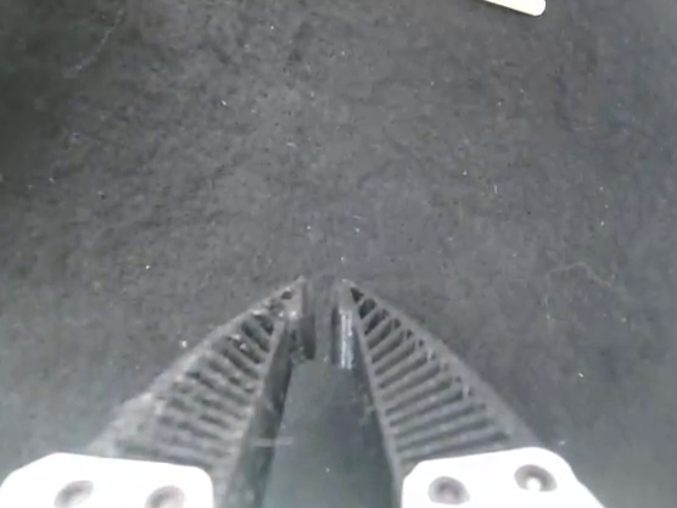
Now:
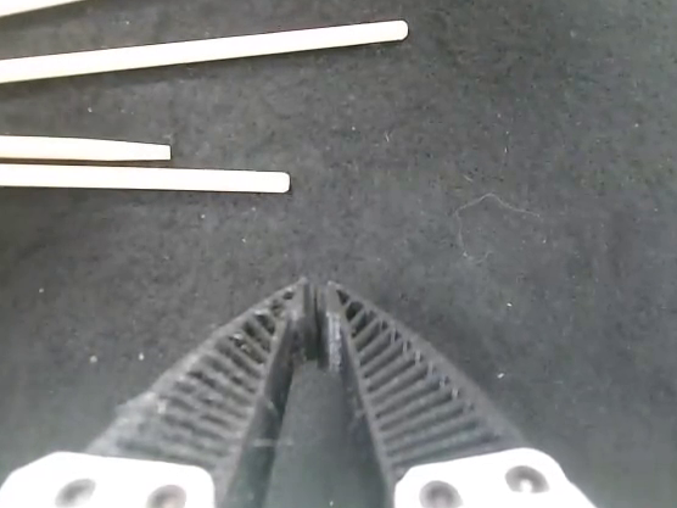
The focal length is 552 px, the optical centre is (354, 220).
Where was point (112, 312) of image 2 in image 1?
[210, 302]
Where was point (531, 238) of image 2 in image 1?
[613, 314]
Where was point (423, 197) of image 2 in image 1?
[517, 253]
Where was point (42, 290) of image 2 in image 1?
[149, 267]
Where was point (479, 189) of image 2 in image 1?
[571, 255]
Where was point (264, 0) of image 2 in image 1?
[401, 33]
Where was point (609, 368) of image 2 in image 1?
[665, 457]
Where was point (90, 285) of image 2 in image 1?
[195, 272]
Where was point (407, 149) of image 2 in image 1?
[510, 202]
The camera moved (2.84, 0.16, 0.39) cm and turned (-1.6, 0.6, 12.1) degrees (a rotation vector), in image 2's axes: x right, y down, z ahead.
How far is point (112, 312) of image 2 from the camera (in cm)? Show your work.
In image 1: (210, 302)
Lens distortion: small
Without the rotation = (210, 302) rotated by (1.6, -0.6, -12.1) degrees = (223, 315)
Disparity in x = 223 − 112 = 111 px
Pixels from centre = 223 − 354 = -131 px
Depth = (focal length × move right − pixels from centre × move ahead) ÷ disparity = (552 × 2.84 − (-131) × 0.39) ÷ 111 = (1567.68 − (-51.09)) ÷ 111 = 1618.77 ÷ 111 = 14.6 cm
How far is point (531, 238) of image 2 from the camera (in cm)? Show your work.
In image 1: (613, 314)
Lens distortion: small
Without the rotation = (613, 314) rotated by (1.6, -0.6, -12.1) degrees = (617, 243)
Disparity in x = 617 − 531 = 86 px
Pixels from centre = 617 − 354 = 263 px
Depth = (focal length × move right − pixels from centre × move ahead) ÷ disparity = (552 × 2.84 − 263 × 0.39) ÷ 86 = (1567.68 − 102.57) ÷ 86 = 1465.11 ÷ 86 = 17.0 cm
